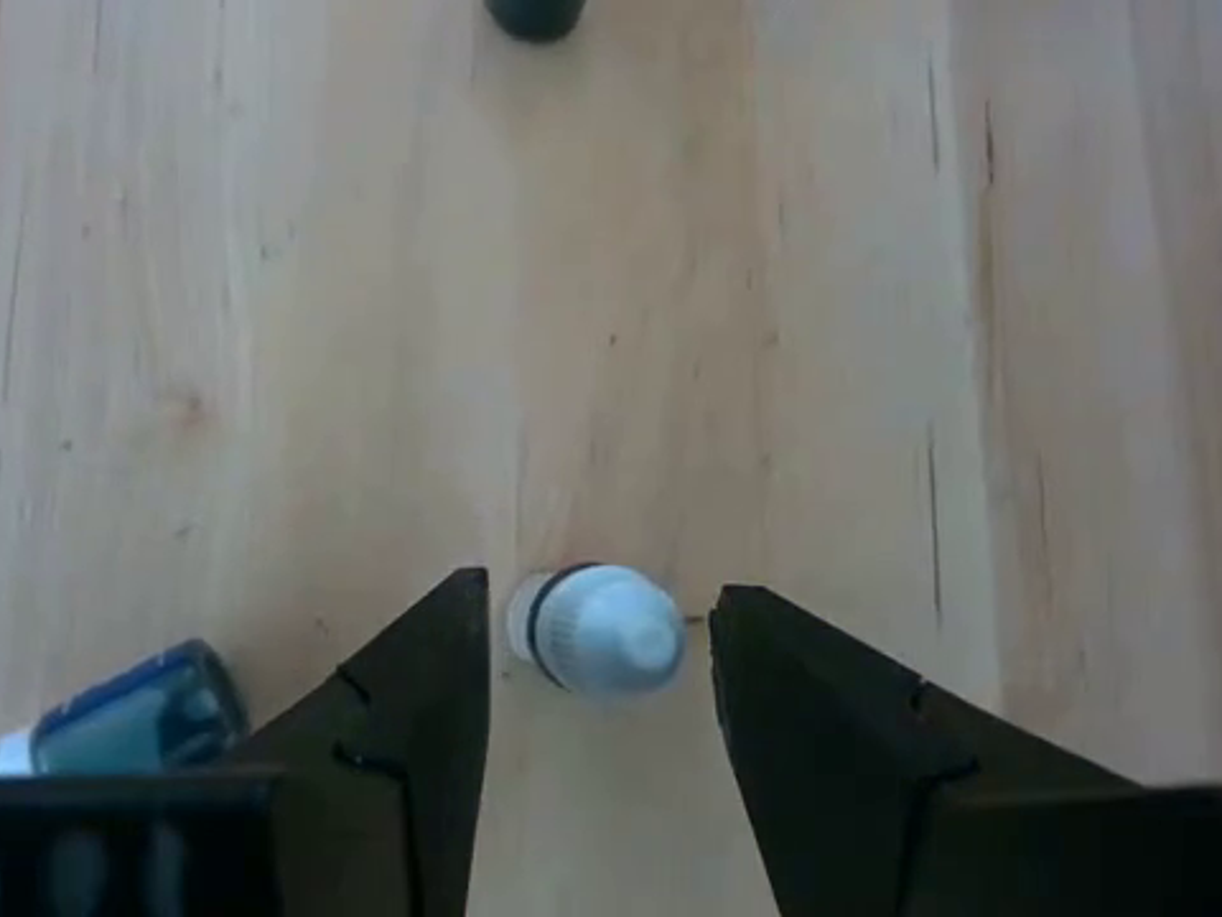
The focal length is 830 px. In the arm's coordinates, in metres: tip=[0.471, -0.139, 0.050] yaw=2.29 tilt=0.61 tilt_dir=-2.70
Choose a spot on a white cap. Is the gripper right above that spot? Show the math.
White cap: pixel (604, 627)
Spot straight below the gripper: (613, 610)
Error right in the picture ~ -0.003 m
Error up in the picture ~ -0.002 m
Picture right, in the arm's axes = (cos(yaw), sin(yaw)) = (cos(2.29), sin(2.29)) = (-0.659, 0.752)
Picture up, in the arm's axes = (-sin(yaw), cos(yaw)) = (-0.752, -0.659)
Move = error right * picture right + error up * picture up = -0.003 * (-0.659, 0.752) + (-0.002) * (-0.752, -0.659) = (0.003, -0.001) m
New position = tip + move = (0.471, -0.139) + (0.003, -0.001) = (0.474, -0.140) m
Length of the move = sqrt(0.003**2 + (-0.001)**2) = 0.003 m
Lined up (within 0.02 m)? 0.003 < 0.02, so yes
